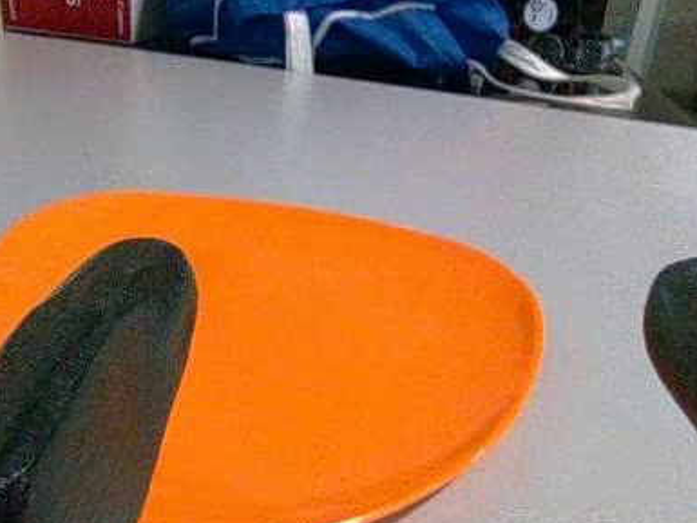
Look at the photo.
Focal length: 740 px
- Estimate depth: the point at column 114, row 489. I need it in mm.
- 76 millimetres
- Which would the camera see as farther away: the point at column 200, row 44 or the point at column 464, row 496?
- The point at column 200, row 44
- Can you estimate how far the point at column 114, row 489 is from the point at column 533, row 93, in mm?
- 742 millimetres
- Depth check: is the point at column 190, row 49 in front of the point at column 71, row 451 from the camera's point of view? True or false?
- False
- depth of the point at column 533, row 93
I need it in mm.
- 758 millimetres
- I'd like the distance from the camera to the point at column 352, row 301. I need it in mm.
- 318 millimetres
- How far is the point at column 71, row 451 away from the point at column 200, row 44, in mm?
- 779 millimetres
